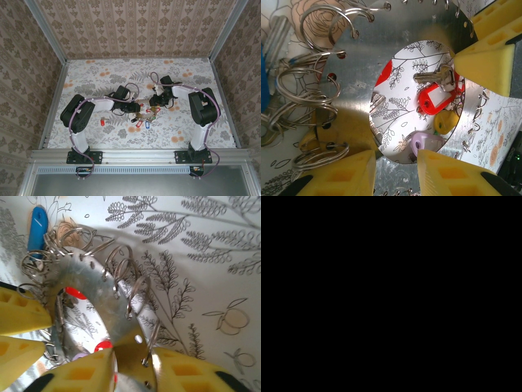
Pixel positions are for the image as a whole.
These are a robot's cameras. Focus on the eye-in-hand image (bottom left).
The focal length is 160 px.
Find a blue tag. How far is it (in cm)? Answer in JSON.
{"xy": [38, 226], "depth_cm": 13.2}
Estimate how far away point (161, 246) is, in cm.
8.2
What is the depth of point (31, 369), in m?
0.254
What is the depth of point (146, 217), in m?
0.082
